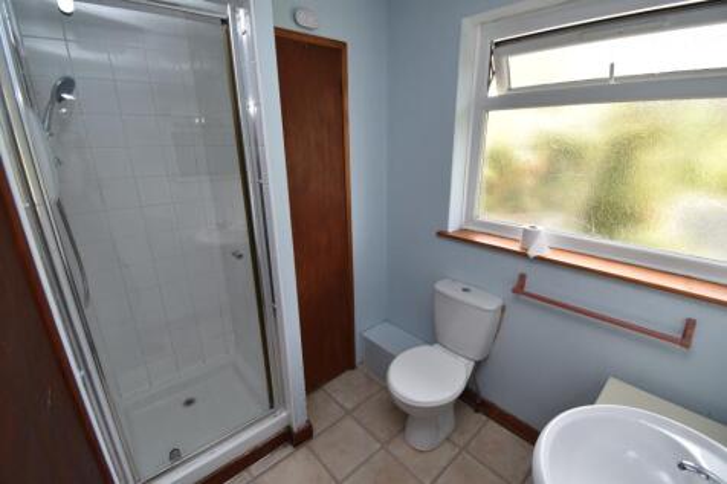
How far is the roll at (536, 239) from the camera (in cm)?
146.0
